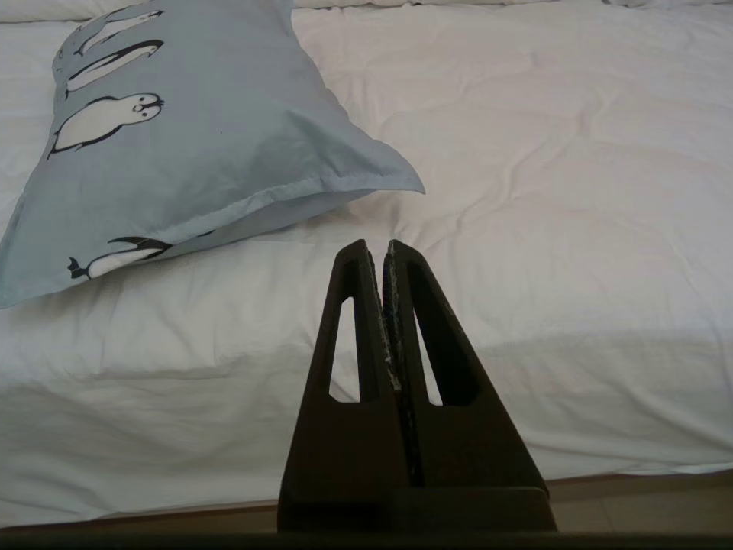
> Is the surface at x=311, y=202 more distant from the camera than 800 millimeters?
no
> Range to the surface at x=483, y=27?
about 1054 millimeters
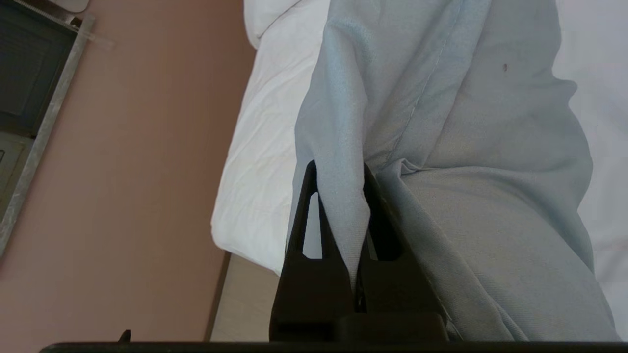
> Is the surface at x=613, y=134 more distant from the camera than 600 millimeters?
no
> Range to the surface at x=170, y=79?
about 1763 millimeters
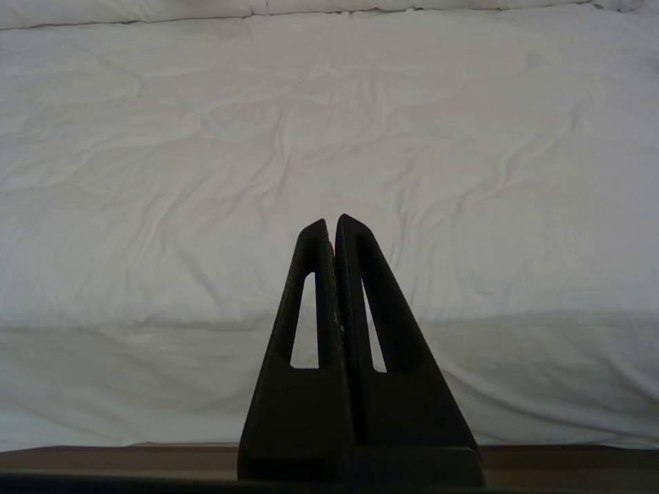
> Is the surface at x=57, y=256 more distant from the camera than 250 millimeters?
yes
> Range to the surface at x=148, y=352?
about 474 millimeters
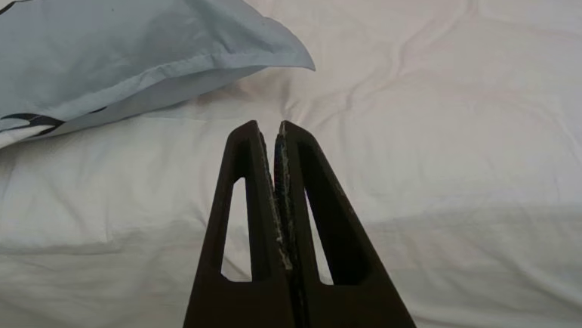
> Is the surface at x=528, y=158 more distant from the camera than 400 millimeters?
yes
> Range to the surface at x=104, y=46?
about 402 millimeters
